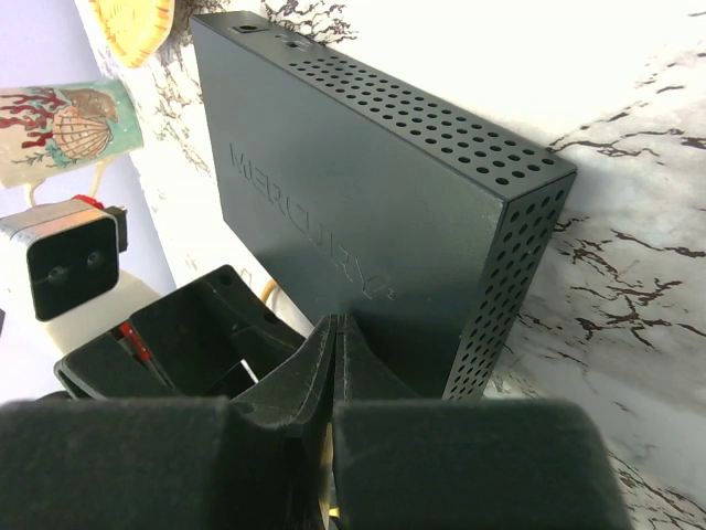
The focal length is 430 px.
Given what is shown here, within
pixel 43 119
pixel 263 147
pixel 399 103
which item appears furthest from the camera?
pixel 43 119

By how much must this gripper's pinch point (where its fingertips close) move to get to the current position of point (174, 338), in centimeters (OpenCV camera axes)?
(-7.6, 1.3, 4.7)

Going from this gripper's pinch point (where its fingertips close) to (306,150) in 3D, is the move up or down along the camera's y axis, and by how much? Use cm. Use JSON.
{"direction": "up", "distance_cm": 5.4}

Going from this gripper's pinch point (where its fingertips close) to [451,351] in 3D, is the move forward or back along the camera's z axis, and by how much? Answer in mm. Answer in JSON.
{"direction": "back", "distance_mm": 41}

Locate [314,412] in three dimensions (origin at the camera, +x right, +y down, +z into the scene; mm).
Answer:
(-7, 24, 72)

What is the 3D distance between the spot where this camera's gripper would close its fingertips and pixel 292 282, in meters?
0.042

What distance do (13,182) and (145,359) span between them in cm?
36.0

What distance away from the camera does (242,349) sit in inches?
8.59

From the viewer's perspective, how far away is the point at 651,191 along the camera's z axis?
8.2cm

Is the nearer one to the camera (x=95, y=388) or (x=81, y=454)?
(x=81, y=454)

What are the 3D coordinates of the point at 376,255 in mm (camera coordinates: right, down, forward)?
(6, -3, 120)

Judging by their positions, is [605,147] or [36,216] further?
[36,216]

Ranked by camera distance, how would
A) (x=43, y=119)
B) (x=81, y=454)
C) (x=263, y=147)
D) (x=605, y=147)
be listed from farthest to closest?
(x=43, y=119), (x=263, y=147), (x=605, y=147), (x=81, y=454)

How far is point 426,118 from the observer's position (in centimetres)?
10.1

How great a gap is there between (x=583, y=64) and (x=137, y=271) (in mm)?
713

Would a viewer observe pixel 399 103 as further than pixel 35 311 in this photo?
No

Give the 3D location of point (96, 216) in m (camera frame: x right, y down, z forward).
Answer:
(-0.113, -0.022, 0.187)

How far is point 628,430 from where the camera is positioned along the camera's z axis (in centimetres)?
10.5

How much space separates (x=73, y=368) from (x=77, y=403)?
159 mm

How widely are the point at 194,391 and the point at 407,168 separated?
0.484 feet

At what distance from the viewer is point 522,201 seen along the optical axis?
8.0 centimetres

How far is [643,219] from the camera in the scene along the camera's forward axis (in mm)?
84

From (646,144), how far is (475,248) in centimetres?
3.6

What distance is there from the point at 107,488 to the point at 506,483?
0.028m

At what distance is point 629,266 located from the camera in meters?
0.090

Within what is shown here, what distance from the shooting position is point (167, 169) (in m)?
0.425

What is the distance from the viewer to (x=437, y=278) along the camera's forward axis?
3.99 inches
